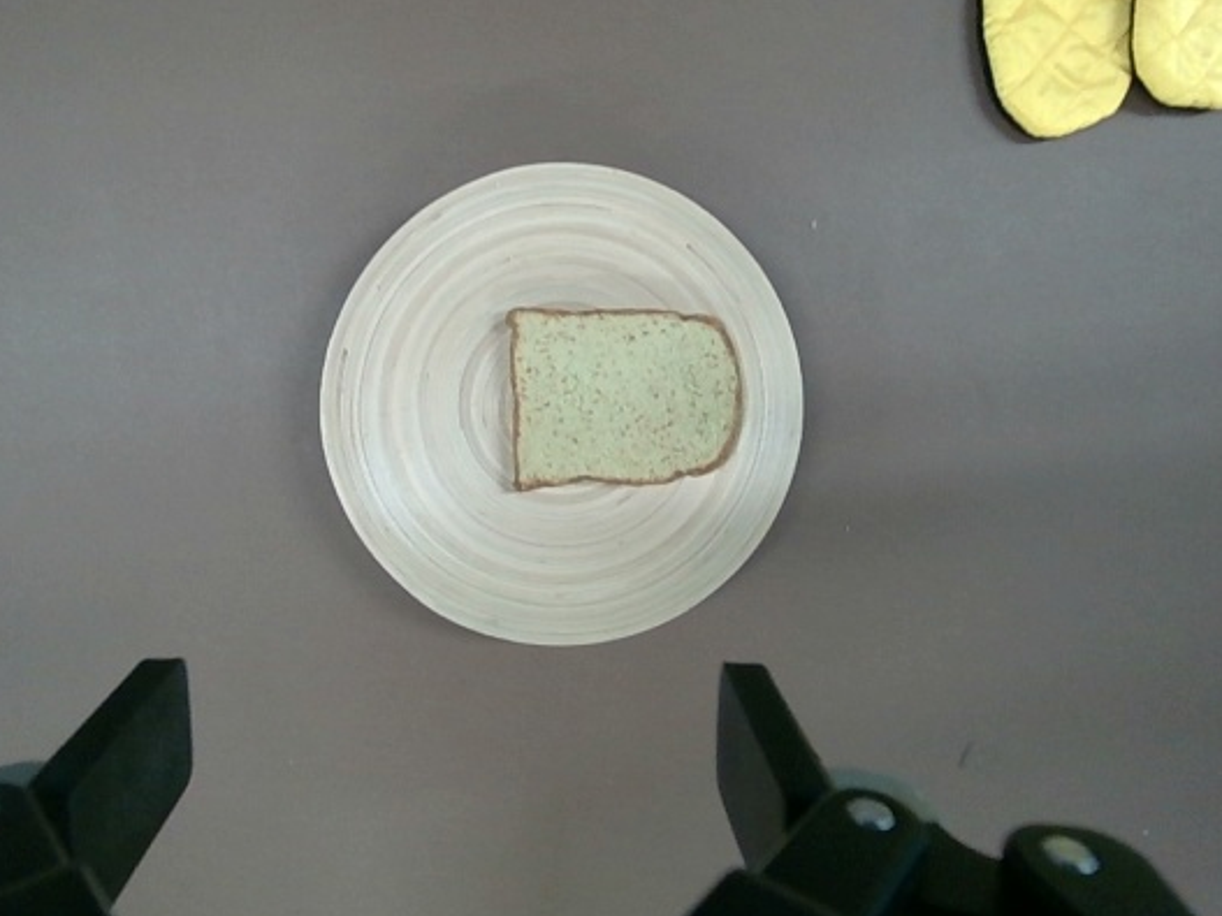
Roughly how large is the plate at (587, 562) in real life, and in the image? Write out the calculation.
Actual size ≈ 30.9 cm
Edges: (393, 576), (732, 236)
Size in pixels = √((732 − 393)² + (576 − 236)²) = 480 px
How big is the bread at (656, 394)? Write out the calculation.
Actual size ≈ 14.4 cm
Edges: (513, 400), (741, 392)
Size in pixels = √((741 − 513)² + (400 − 392)²) = 228 px
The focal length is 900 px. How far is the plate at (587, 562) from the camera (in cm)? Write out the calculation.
Depth = focal length × actual size / size in pixels = 900 × 30.9 / 480 = 57.9 cm
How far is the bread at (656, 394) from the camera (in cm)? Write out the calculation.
Depth = focal length × actual size / size in pixels = 900 × 14.4 / 228 = 56.8 cm
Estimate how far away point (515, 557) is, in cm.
59.2
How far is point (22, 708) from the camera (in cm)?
59.7
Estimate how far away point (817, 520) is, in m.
0.615
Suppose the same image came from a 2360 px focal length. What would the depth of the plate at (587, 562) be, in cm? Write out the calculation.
Depth = focal length × actual size / size in pixels = 2360 × 30.9 / 480 = 151.9 cm
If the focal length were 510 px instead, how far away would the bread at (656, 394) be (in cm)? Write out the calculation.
Depth = focal length × actual size / size in pixels = 510 × 14.4 / 228 = 32.2 cm
